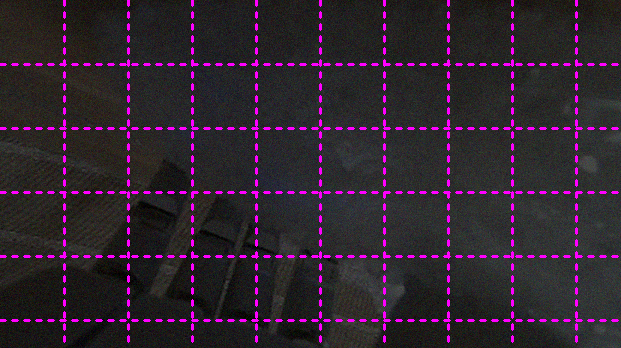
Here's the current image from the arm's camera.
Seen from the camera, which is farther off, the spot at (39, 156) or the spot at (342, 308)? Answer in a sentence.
The spot at (342, 308) lies farther out.
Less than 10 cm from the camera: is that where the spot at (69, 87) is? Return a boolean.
false
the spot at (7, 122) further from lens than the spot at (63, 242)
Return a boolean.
false
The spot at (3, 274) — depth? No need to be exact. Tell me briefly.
44 cm.
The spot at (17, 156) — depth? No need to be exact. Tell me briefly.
Roughly 46 cm.
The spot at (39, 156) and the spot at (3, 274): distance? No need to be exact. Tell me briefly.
15 cm or so.
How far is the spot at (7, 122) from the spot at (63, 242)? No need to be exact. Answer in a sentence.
I get 18 cm.
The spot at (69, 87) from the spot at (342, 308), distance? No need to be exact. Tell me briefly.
approx 51 cm
